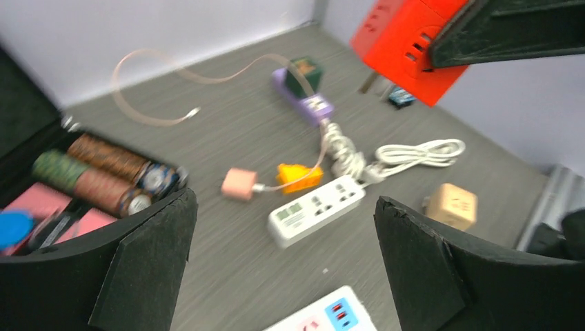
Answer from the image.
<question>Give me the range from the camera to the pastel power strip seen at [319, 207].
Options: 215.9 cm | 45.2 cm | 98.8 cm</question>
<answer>45.2 cm</answer>
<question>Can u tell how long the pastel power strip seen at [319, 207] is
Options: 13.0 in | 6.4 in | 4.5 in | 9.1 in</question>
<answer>6.4 in</answer>
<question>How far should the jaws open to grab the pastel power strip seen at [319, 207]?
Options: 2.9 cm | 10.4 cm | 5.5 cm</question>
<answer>5.5 cm</answer>
